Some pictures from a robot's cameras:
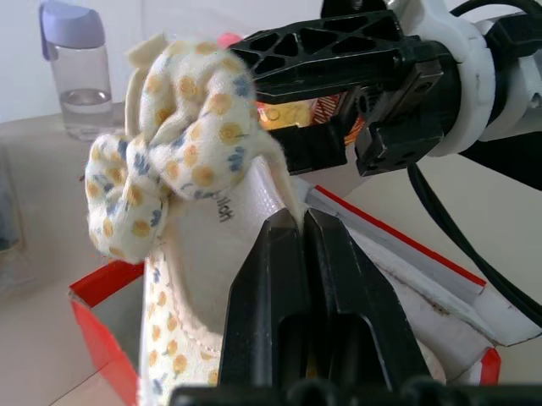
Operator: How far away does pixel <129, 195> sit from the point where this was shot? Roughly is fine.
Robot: 95 mm
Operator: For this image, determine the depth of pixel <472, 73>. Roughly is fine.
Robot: 121 mm
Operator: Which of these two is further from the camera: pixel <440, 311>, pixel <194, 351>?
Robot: pixel <440, 311>
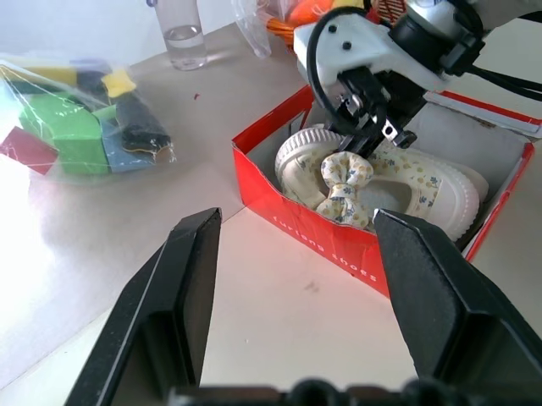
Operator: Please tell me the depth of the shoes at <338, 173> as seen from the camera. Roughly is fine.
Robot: 267 mm
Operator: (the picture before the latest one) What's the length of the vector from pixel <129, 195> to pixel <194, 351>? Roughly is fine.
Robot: 50 mm
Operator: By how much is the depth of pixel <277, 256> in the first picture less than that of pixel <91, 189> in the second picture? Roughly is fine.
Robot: 295 mm
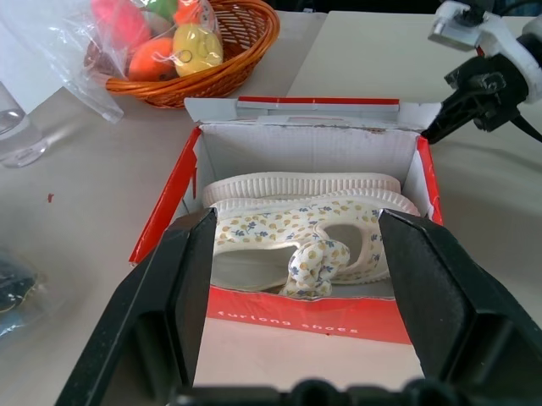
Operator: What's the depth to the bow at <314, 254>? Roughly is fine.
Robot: 215 mm
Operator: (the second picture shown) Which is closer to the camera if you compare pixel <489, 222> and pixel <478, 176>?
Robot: pixel <489, 222>
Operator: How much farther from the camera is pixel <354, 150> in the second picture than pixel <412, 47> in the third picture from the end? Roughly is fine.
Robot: 166 mm
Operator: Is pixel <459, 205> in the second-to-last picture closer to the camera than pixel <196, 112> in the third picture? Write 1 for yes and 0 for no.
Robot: 1
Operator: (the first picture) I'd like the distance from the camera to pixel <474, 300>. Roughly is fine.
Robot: 248 mm
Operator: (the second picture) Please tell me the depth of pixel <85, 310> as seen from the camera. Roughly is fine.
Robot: 271 mm
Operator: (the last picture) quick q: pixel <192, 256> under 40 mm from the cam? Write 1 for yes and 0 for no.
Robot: 0
